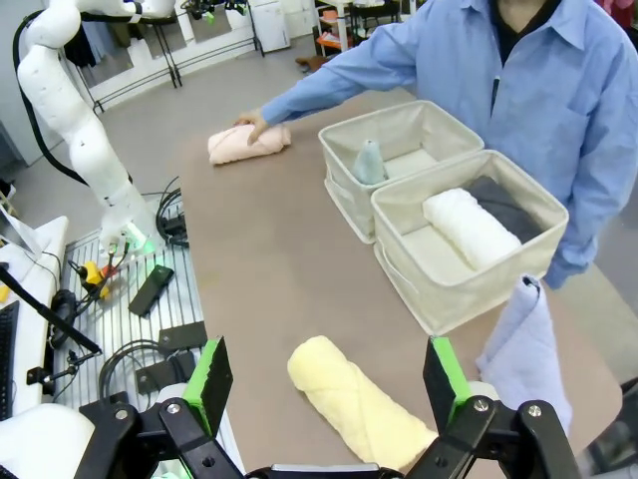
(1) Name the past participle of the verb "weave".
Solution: Woven
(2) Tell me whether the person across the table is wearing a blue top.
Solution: Yes, a light blue one.
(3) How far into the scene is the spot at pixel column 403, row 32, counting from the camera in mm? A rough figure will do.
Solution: ~681 mm
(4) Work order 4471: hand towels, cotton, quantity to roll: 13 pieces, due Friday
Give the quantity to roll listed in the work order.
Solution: 13 pieces
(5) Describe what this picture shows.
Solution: A person in a blue shirt reaches for a pink rolled towel on a brown table that also holds two cream fabric bins and other rolled cloths, with a white robot arm to the left and black gripper jaws in the foreground.
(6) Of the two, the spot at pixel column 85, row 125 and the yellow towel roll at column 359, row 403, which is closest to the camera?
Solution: the yellow towel roll at column 359, row 403
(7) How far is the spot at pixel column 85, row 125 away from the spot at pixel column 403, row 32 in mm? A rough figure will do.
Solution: ~765 mm
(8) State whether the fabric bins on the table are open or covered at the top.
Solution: Open at the top.
